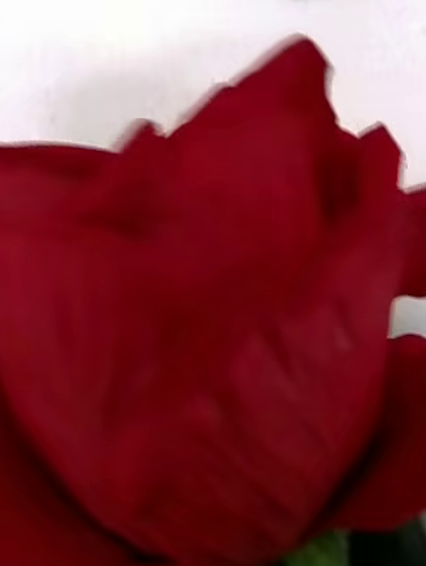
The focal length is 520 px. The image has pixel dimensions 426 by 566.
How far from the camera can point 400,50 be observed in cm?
11.5

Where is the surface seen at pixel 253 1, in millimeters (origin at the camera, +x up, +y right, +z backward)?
(64, 9, -112)

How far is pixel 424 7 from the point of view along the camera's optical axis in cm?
11.5

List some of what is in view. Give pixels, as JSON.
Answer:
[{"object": "deep-red fabric rose", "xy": [211, 349]}]

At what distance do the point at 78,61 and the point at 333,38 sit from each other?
58mm

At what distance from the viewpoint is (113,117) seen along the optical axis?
0.11 m

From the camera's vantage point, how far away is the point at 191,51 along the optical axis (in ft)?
0.37

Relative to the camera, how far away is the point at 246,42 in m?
0.11

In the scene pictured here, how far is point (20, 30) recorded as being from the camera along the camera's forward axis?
0.359 ft

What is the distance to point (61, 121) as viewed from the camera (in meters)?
0.11

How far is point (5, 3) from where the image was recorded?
0.358ft

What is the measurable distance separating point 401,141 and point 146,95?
0.06 meters

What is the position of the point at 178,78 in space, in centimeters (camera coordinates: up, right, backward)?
(4.5, -0.8, -11.2)

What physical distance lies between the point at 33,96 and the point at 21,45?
12 millimetres
